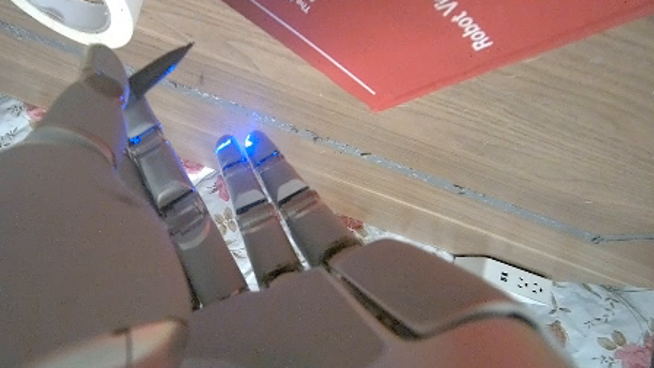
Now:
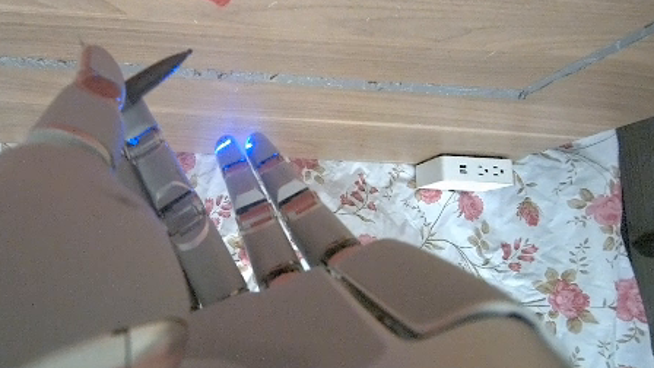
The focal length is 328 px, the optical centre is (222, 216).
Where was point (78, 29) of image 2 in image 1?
[206, 67]
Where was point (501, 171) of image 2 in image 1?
[540, 289]
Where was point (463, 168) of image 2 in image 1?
[504, 276]
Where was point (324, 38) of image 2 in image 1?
[434, 143]
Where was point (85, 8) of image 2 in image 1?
[224, 54]
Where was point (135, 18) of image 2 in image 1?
[265, 75]
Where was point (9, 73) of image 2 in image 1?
hidden
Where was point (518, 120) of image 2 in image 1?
[580, 256]
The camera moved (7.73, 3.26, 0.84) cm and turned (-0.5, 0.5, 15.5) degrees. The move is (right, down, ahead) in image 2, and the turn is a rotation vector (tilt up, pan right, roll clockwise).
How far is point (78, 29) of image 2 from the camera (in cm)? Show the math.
In image 1: (206, 67)
Lens distortion: small, but non-square pixels can throw off triangulation
Estimated depth ≈ 29.3 cm
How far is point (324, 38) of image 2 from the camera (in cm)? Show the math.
In image 1: (434, 143)
Lens distortion: small, but non-square pixels can throw off triangulation
Estimated depth ≈ 29.5 cm
